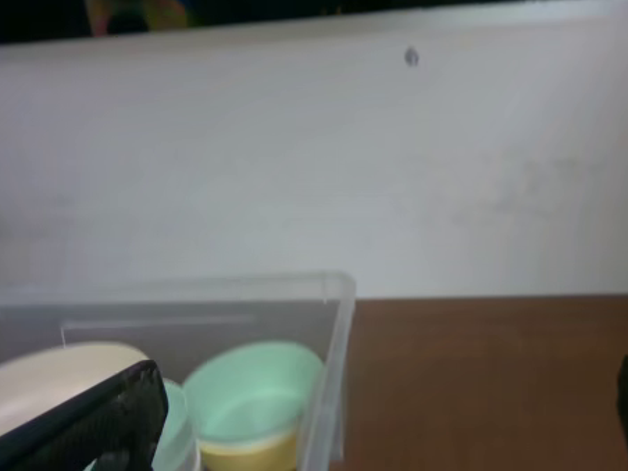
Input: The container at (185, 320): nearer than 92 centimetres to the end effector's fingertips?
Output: yes
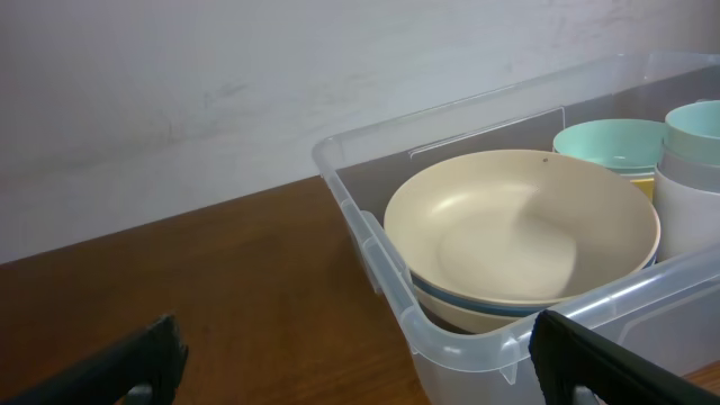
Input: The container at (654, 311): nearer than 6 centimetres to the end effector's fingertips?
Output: no
